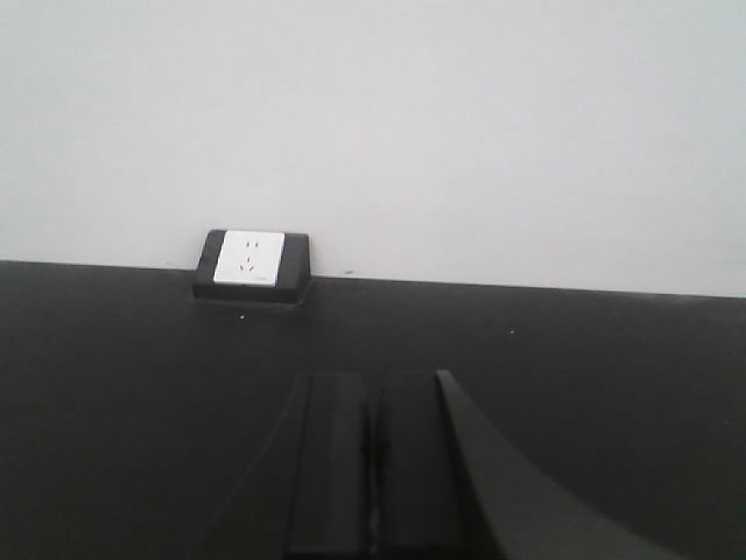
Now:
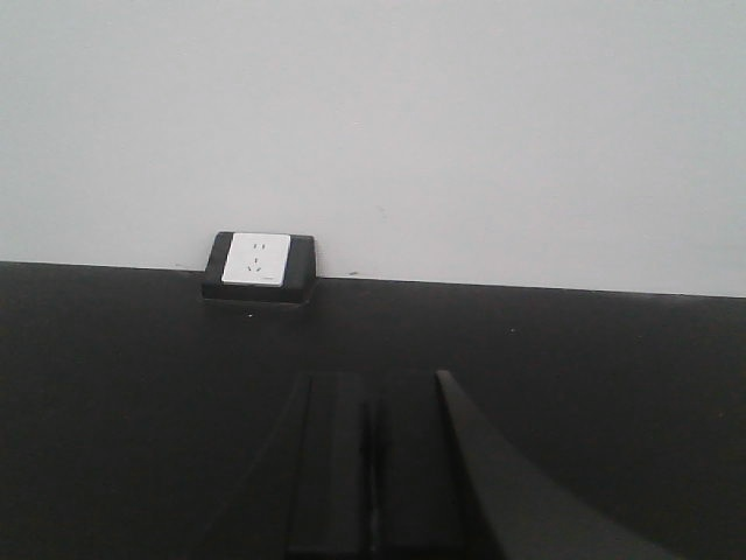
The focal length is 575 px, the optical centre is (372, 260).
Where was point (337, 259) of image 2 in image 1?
[332, 258]
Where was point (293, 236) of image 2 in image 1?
[287, 234]
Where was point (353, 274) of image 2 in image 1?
[349, 273]
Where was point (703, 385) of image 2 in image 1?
[708, 389]
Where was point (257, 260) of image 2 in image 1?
[249, 259]
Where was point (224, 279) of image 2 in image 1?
[215, 278]
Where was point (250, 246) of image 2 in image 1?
[242, 245]
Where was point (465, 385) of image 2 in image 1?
[463, 389]
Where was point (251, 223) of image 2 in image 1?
[243, 220]
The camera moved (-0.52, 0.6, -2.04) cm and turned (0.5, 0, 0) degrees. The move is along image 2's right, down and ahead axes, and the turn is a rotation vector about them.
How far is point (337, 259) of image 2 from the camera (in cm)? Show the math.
Match in image 1: (332, 258)
Lens distortion: small
Corrected for the turn = (332, 258) rotated by (-0.5, 0, 0) degrees = (332, 263)
Shift in x = 332 - 337 = -5 px, too small to triangulate
Estimated depth ≈ 88.1 cm
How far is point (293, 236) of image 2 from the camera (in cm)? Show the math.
Match in image 1: (287, 234)
Lens distortion: small
Corrected for the turn = (287, 234) rotated by (-0.5, 0, 0) degrees = (287, 239)
Shift in x = 287 - 293 = -6 px, too small to triangulate
Estimated depth ≈ 86.3 cm
